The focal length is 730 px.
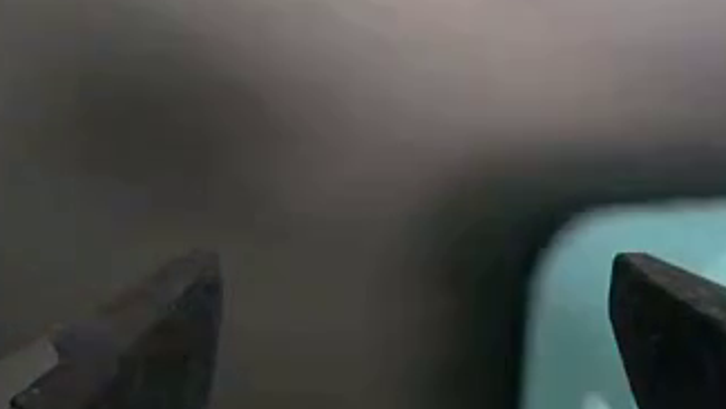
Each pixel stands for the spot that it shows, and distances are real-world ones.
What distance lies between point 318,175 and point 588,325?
3.70 inches

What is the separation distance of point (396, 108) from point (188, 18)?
0.07 metres

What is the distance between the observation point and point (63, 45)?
19.6 cm

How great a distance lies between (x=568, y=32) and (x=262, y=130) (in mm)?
106

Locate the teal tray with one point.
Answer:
[680,235]

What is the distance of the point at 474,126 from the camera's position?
0.24 metres

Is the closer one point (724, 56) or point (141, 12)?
point (141, 12)

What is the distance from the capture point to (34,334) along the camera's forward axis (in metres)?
0.21

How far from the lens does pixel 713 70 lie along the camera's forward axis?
25.7 centimetres

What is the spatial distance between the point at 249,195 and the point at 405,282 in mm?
61

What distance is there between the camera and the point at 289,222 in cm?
22.8

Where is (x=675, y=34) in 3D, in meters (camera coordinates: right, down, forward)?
(0.107, -0.059, 0.249)

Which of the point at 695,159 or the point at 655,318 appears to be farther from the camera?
the point at 695,159

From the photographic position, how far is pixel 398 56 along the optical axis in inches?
8.81

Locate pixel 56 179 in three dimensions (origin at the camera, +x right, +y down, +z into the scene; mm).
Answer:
(-89, -7, 205)

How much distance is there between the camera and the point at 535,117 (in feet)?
0.80

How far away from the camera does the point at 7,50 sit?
0.19 metres

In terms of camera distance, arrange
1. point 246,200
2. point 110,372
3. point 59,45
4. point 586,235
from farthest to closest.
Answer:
point 586,235 → point 246,200 → point 59,45 → point 110,372
